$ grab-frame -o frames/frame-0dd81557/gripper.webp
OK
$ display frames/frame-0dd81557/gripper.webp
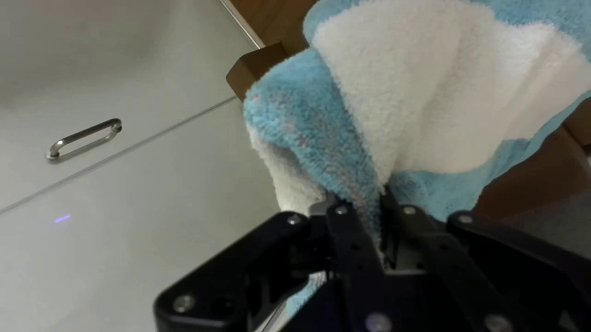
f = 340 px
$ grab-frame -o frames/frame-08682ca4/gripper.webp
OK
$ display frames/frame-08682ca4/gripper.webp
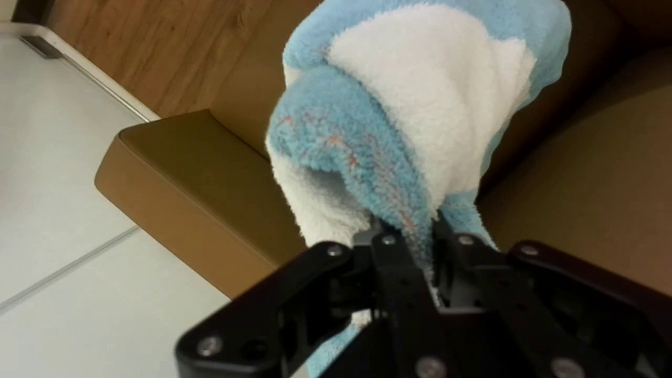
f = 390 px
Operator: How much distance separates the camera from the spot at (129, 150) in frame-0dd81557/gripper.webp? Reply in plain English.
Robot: The spot at (129, 150) in frame-0dd81557/gripper.webp has a depth from the camera of 116.7 cm.
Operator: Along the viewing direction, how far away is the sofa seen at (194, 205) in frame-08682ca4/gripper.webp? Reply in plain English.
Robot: The range from the camera to the sofa seen at (194, 205) in frame-08682ca4/gripper.webp is 54.1 cm.
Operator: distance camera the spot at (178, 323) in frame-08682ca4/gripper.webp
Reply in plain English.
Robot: From where the picture was taken, the spot at (178, 323) in frame-08682ca4/gripper.webp is about 86.0 cm away.
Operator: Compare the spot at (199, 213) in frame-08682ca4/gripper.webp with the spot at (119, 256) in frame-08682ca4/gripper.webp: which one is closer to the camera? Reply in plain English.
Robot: Comparing how far the spot at (199, 213) in frame-08682ca4/gripper.webp and the spot at (119, 256) in frame-08682ca4/gripper.webp are from the camera, the nearer is the spot at (199, 213) in frame-08682ca4/gripper.webp.
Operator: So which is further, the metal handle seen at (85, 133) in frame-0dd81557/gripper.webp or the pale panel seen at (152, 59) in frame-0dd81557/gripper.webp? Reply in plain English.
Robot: Between the metal handle seen at (85, 133) in frame-0dd81557/gripper.webp and the pale panel seen at (152, 59) in frame-0dd81557/gripper.webp, the more distant from the lens is the pale panel.
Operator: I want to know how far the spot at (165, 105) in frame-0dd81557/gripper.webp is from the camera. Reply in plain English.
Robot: The z-distance from the camera to the spot at (165, 105) in frame-0dd81557/gripper.webp is 132.4 cm.
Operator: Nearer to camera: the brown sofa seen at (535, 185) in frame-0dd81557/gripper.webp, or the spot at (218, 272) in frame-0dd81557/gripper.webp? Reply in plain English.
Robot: Of the brown sofa seen at (535, 185) in frame-0dd81557/gripper.webp and the spot at (218, 272) in frame-0dd81557/gripper.webp, the shallower in depth is the spot at (218, 272) in frame-0dd81557/gripper.webp.
